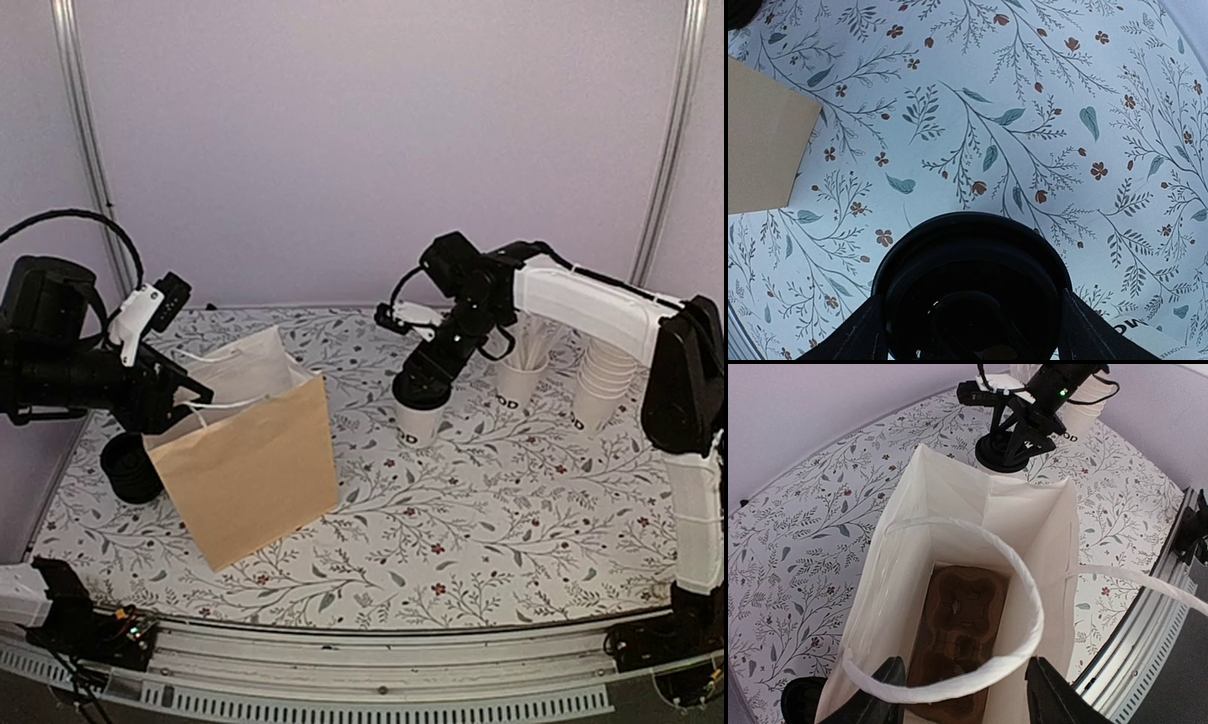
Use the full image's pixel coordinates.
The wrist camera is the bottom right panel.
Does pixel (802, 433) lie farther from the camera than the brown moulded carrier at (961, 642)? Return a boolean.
True

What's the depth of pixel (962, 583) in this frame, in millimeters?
Approximately 354 millimeters

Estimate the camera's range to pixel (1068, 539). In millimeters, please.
Approximately 151 millimeters

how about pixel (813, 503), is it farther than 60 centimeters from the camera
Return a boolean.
False

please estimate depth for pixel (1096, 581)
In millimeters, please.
Approximately 416 millimeters

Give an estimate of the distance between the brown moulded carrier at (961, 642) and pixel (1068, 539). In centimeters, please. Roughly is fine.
Approximately 23 centimeters

